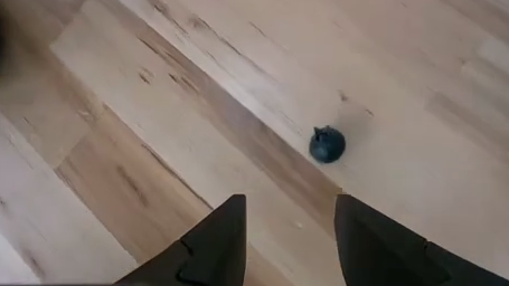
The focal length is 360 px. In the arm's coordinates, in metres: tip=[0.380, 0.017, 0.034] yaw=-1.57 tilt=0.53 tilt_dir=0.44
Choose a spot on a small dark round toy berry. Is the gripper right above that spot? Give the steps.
Small dark round toy berry: pixel (327, 145)
Going straight down, the gripper lands at: (315, 208)
Offset right in the image ~ 0.007 m
Offset up in the image ~ 0.025 m
Image right, in the arm's axes = (cos(yaw), sin(yaw)) = (cos(-1.57), sin(-1.57)) = (0.001, -1.000)
Image up, in the arm's axes = (-sin(yaw), cos(yaw)) = (1.000, 0.001)
Move = offset right * image right + offset up * image up = 0.007 * (0.001, -1.000) + 0.025 * (1.000, 0.001) = (0.025, -0.007) m
Target = tip + move = (0.380, 0.017) + (0.025, -0.007) = (0.405, 0.010) m
Distance to move = sqrt(0.025**2 + (-0.007)**2) = 0.026 m
Lined up (within 0.02 m)? 0.026 >= 0.02, so no
